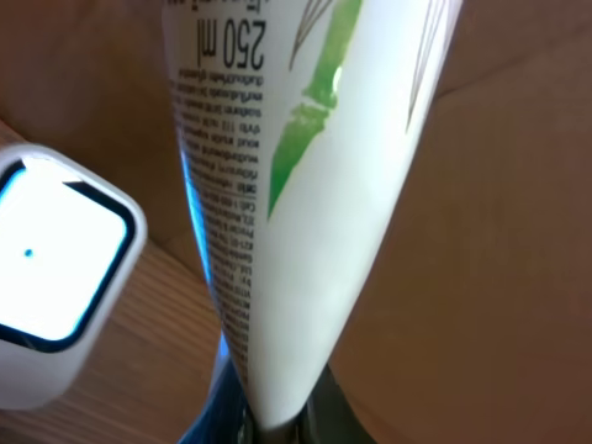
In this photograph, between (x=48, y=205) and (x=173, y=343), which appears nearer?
(x=48, y=205)

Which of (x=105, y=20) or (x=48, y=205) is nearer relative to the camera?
(x=48, y=205)

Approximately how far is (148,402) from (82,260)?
136 mm

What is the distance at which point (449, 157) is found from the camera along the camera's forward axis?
0.24m

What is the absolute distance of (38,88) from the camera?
26.0 centimetres

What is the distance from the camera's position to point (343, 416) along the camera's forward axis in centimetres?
6.2

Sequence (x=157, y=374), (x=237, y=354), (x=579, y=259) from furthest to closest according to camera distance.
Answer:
(x=157, y=374)
(x=579, y=259)
(x=237, y=354)

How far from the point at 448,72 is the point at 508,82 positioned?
2.9cm

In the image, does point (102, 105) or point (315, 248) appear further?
point (102, 105)

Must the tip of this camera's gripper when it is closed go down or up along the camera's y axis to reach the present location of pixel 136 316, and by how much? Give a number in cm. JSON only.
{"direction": "down", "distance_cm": 3.8}

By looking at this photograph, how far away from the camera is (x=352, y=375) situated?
18.32 inches

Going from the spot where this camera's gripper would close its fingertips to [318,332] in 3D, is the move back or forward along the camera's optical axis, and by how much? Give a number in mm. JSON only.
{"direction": "back", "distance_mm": 27}

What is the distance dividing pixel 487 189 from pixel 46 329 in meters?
0.26

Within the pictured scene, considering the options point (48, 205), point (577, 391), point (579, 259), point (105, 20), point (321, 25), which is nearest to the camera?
point (321, 25)

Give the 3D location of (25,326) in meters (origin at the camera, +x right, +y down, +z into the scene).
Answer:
(-0.132, 0.051, 0.187)

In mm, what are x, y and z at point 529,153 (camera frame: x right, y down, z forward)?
(129, -38, 225)

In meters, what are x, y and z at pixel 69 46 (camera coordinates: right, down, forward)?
(-0.137, -0.106, 0.233)

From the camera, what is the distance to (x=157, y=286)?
1.056ft

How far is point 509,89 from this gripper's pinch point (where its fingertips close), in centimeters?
18.4

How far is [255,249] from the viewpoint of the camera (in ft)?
0.21

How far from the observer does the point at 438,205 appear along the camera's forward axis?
264 mm

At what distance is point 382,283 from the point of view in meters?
0.33

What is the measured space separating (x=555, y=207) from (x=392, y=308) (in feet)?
0.51

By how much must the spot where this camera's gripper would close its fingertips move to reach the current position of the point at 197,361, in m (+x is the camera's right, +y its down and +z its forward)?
(-0.076, 0.081, 0.233)

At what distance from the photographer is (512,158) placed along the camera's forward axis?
229mm

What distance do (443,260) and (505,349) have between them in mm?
134

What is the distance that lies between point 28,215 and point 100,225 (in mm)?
34
